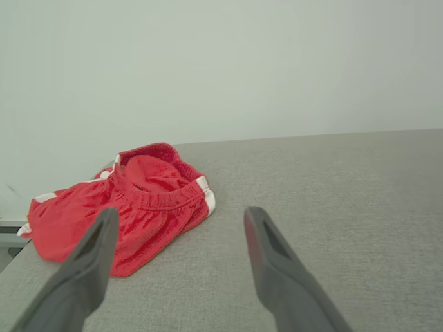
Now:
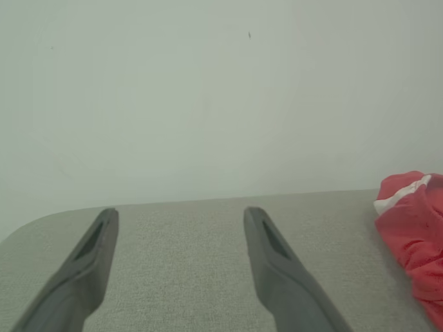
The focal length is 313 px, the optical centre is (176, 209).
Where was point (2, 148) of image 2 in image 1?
[91, 90]
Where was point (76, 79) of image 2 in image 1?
[162, 17]
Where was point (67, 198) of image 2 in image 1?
[149, 138]
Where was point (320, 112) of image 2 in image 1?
[420, 42]
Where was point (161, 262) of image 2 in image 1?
[255, 178]
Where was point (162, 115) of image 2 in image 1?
[246, 51]
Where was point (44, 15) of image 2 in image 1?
out of view
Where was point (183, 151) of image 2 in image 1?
[265, 89]
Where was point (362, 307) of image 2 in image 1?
out of view
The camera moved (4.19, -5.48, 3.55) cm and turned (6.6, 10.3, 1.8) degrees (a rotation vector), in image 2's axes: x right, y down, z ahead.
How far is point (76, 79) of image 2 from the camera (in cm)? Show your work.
In image 1: (162, 17)
Lens distortion: small
Without the rotation = (162, 17) rotated by (-6.6, -10.3, -1.8) degrees = (102, 61)
Shift in x = 102 − 76 = 26 px
Pixels from centre = 102 − 176 = -74 px
Depth = (focal length × move right − pixels from centre × move ahead) / shift = (313 × 4.19 − (-74) × 3.55) / 26 = (1311.47 − (-262.7)) / 26 = 1574.17 / 26 = 60.5 cm
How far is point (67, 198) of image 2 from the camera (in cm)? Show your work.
In image 1: (149, 138)
Lens distortion: small
Without the rotation = (149, 138) rotated by (-6.6, -10.3, -1.8) degrees = (90, 175)
Shift in x = 90 − 67 = 23 px
Pixels from centre = 90 − 176 = -86 px
Depth = (focal length × move right − pixels from centre × move ahead) / shift = (313 × 4.19 − (-86) × 3.55) / 23 = (1311.47 − (-305.3)) / 23 = 1616.77 / 23 = 70.3 cm
